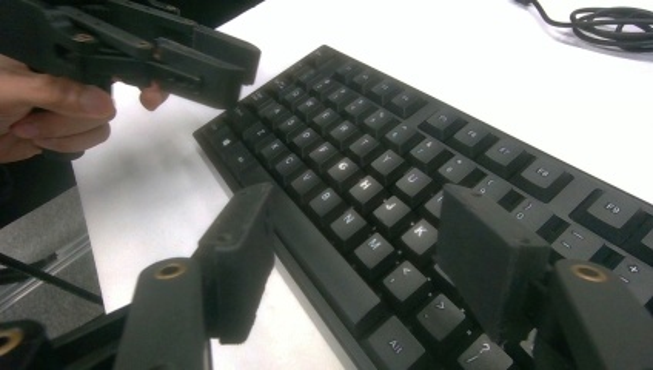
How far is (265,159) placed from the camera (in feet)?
0.672

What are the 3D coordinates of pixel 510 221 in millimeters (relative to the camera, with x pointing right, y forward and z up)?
(41, 75, -8)

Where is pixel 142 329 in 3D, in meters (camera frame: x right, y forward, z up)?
(-0.028, 0.051, -0.022)

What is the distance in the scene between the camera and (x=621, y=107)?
0.611 ft

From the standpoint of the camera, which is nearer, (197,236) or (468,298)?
(468,298)

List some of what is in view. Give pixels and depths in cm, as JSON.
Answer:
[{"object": "keys", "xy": [385, 208], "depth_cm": 15.8}]

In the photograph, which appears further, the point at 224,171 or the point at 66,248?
the point at 66,248

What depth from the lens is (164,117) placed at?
30.0 cm

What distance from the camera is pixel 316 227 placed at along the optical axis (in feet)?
0.569

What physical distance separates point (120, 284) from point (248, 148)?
0.111m

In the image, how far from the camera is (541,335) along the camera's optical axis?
0.214 feet

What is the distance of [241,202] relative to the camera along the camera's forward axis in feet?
0.286

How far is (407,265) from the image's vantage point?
5.47 inches

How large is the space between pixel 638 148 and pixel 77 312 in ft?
4.256

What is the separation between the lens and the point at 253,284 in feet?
0.249

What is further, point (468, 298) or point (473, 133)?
point (473, 133)

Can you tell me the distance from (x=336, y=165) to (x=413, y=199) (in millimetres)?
47

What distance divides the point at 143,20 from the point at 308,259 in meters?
0.169
